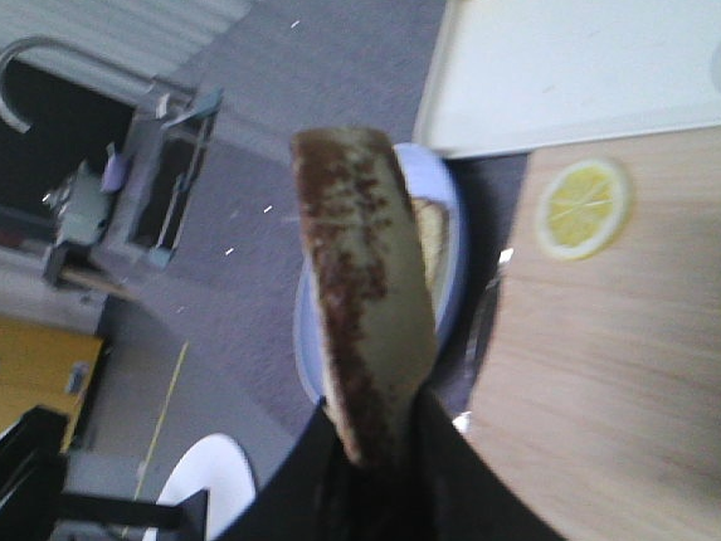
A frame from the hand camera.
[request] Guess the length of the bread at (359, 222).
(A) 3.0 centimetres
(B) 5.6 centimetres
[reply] B
